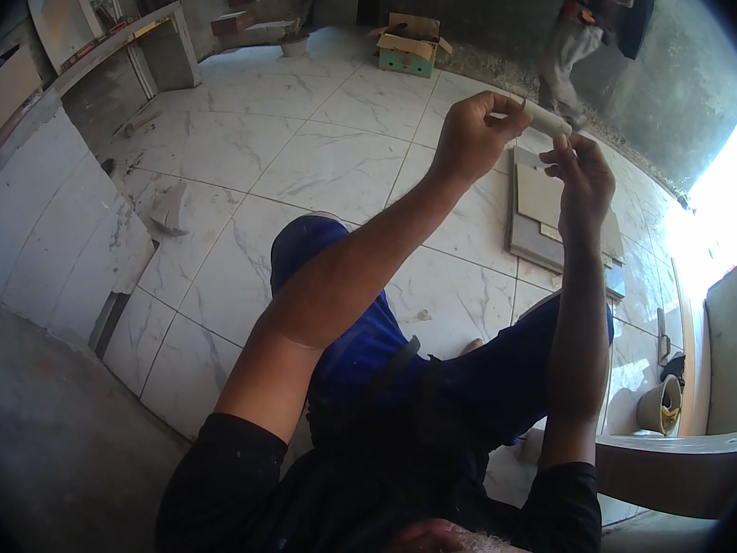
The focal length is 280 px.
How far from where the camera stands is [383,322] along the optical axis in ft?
1.371

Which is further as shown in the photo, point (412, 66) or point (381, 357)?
point (412, 66)

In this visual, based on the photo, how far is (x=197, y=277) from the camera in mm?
801

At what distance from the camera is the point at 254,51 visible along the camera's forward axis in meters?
1.640

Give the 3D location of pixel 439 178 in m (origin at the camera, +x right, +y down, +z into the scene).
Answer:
(0.068, -0.092, 0.252)

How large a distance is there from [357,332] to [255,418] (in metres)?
0.195

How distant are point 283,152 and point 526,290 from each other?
3.451 feet

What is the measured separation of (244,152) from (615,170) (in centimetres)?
221.2

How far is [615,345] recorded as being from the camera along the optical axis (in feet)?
2.452

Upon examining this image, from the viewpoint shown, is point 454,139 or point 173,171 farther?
point 173,171

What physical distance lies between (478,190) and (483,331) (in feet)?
1.825

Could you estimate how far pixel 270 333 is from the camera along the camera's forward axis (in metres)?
0.278

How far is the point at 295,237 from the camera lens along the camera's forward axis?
0.347 meters

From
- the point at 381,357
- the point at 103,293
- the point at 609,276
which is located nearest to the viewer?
the point at 381,357

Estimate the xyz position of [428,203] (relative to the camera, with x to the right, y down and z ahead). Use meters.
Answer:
(0.057, -0.069, 0.260)

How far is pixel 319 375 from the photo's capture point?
1.316 feet

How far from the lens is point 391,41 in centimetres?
117.2

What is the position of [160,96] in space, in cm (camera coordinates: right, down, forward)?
(-159.5, -138.3, 139.7)

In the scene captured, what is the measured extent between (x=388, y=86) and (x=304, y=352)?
155.9 centimetres

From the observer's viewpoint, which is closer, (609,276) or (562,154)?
(562,154)

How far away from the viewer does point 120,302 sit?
2.327 ft

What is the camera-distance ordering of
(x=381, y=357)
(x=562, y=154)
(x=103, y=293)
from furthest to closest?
(x=103, y=293)
(x=381, y=357)
(x=562, y=154)

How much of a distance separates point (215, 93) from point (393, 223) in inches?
73.53
